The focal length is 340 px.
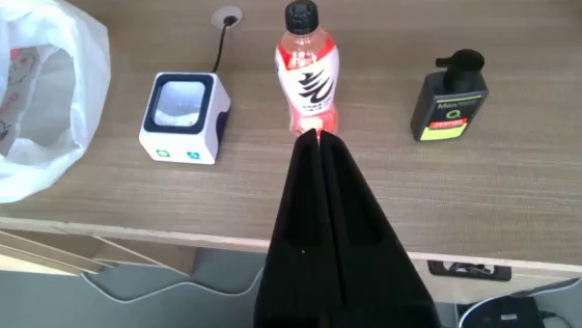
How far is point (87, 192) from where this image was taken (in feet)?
1.66

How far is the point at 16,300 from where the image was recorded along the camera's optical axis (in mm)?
1125

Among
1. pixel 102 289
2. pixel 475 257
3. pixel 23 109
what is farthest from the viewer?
pixel 102 289

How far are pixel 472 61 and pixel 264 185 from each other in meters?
0.30

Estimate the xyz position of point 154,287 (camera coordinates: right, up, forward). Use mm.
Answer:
(-446, -400, 1111)

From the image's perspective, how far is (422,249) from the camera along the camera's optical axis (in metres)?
0.43

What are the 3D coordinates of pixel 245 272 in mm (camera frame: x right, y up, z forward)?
(-149, -352, 1114)

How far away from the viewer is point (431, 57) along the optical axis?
57.5 centimetres

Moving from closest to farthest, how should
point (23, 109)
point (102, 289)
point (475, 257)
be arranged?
point (475, 257) → point (23, 109) → point (102, 289)

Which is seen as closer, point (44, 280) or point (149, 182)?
point (149, 182)

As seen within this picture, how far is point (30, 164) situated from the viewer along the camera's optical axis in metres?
0.45

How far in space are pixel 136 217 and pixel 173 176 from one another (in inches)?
2.99

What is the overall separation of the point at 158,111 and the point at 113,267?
2.882ft

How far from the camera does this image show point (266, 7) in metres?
0.69

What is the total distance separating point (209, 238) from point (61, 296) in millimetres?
979

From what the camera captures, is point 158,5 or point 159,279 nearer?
point 158,5

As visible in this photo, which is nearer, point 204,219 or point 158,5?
point 204,219

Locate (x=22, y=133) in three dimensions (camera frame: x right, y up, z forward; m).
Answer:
(-0.442, 0.050, 0.555)

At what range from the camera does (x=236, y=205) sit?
1.568ft

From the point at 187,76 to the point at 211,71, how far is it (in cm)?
10.6

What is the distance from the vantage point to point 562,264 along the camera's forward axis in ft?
1.31

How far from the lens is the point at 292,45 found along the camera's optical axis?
37.3 cm

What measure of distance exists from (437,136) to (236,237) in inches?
12.19
